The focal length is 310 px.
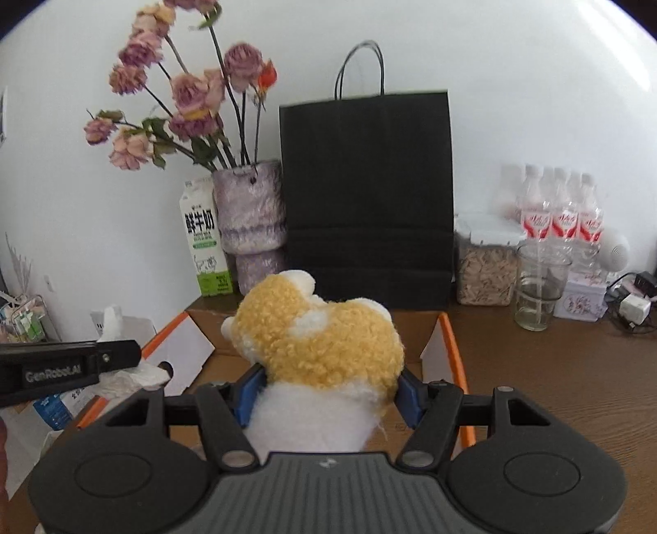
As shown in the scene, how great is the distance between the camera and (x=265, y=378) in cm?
12.5

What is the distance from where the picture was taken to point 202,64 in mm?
453

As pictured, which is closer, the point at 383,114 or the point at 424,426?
the point at 424,426

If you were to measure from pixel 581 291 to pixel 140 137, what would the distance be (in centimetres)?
72.7

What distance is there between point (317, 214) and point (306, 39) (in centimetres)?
33.7

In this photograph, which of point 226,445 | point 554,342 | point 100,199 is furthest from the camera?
point 100,199

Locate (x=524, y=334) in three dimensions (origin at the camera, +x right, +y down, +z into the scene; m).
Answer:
(0.279, 0.055, 0.371)

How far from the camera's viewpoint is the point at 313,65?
1.384 ft

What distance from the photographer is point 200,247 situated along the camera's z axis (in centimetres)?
54.5

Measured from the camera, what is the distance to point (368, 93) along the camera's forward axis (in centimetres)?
41.9

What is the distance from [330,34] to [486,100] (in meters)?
0.290

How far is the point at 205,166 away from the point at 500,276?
51.0 cm

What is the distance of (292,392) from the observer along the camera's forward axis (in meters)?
0.111

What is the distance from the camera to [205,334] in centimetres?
39.1

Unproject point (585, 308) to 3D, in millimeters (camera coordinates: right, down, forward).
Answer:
(408, 18, 360)

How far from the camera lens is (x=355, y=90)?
1.382 ft

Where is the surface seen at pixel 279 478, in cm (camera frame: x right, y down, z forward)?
(-0.9, 3.4, 4.9)

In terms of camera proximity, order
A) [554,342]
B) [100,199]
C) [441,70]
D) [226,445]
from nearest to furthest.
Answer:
[226,445], [554,342], [441,70], [100,199]

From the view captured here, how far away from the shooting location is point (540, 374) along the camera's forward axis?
29.9 centimetres

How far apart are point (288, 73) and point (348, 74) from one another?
112 mm

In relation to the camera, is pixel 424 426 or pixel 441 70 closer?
pixel 424 426

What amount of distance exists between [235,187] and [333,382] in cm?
42.0
